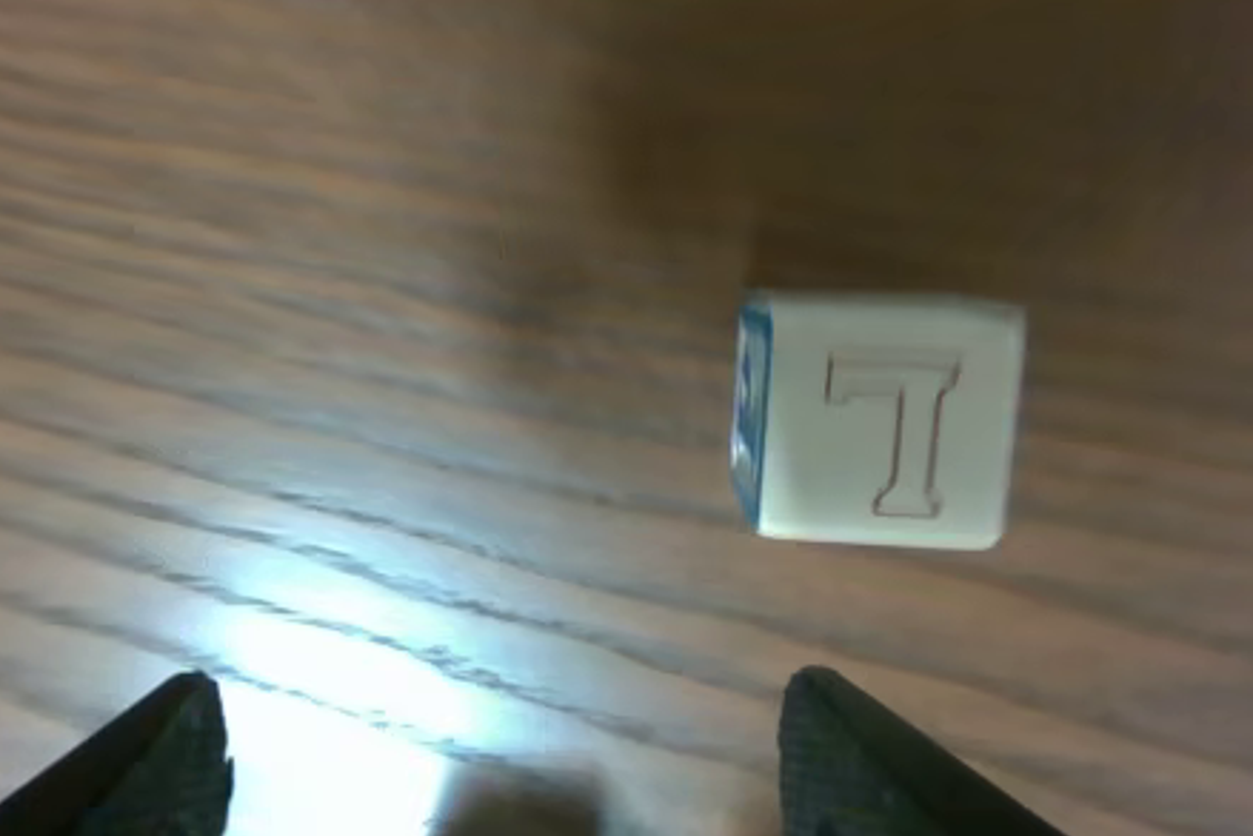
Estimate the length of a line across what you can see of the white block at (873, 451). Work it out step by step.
Real span: about 3.1 cm
Endpoints: (867, 544), (884, 299)
Span in pixels = sqrt((884 - 867)^2 + (544 - 299)^2) = 246 px
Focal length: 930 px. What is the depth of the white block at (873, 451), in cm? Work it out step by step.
Depth = focal length * real span / span in pixels = 930 * 3.1 / 246 = 11.7 cm
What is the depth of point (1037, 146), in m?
0.137
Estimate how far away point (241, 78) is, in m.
0.148
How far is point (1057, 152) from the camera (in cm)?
13.7
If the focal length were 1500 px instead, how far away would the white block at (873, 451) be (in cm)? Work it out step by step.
Depth = focal length * real span / span in pixels = 1500 * 3.1 / 246 = 18.9 cm
